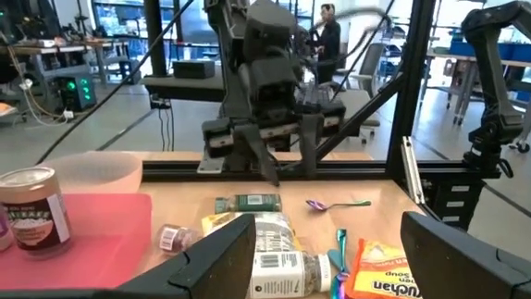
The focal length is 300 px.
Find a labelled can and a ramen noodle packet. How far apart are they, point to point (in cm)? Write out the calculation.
Labelled can: pixel (31, 199), depth: about 36.6 cm
Ramen noodle packet: pixel (381, 285), depth: about 34.8 cm
Gap across the image: about 43.8 cm
Depth gap = 36.6 - 34.8 = 1.8 cm
Distance = sqrt(gap across the image^2 + depth gap^2) = sqrt(43.8^2 + 1.8^2) = 43.8 cm
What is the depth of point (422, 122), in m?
4.33
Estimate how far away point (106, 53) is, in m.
4.91
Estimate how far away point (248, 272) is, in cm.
9.6
